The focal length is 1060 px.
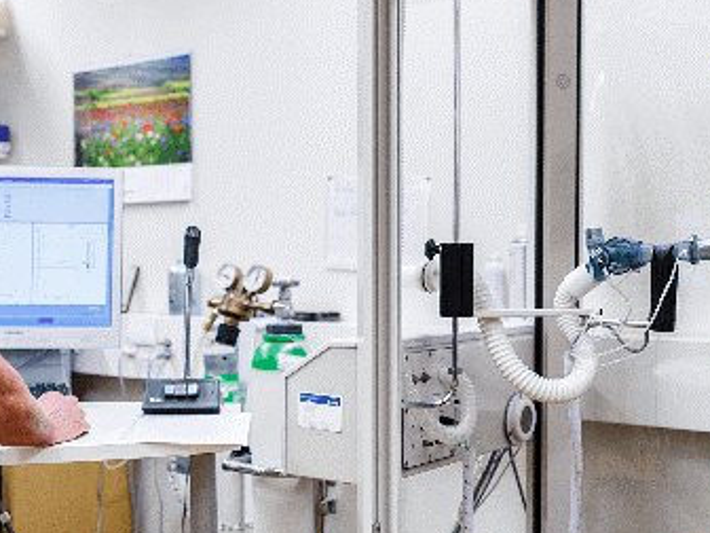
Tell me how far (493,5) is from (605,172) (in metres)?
0.40

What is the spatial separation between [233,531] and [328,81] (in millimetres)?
1042

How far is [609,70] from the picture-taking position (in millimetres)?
2119

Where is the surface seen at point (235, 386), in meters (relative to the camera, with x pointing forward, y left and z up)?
(2.32, 0.27, -0.26)

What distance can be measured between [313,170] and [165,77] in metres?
0.55

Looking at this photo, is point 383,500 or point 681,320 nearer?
point 383,500

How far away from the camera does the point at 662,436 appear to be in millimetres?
2065

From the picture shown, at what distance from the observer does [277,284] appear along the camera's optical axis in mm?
2315

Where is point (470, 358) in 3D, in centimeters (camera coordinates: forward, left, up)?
(189, -20, -16)

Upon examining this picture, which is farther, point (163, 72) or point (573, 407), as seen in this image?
point (163, 72)

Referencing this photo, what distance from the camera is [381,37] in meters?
1.52

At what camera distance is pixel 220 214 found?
2693 mm

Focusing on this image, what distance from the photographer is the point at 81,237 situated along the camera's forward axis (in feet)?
7.13

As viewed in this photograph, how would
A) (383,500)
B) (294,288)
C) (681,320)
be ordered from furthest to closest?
1. (294,288)
2. (681,320)
3. (383,500)

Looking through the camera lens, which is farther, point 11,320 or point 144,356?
point 144,356

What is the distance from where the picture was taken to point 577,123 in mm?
2160

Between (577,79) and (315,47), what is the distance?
65 cm

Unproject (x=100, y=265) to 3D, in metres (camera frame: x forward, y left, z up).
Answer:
(2.18, 0.53, 0.00)

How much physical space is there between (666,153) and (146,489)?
1547 mm

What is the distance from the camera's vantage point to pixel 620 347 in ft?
6.70

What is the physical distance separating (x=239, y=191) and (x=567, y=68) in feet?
2.94

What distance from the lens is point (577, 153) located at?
7.11 ft

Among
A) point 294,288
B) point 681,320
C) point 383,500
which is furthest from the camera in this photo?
point 294,288
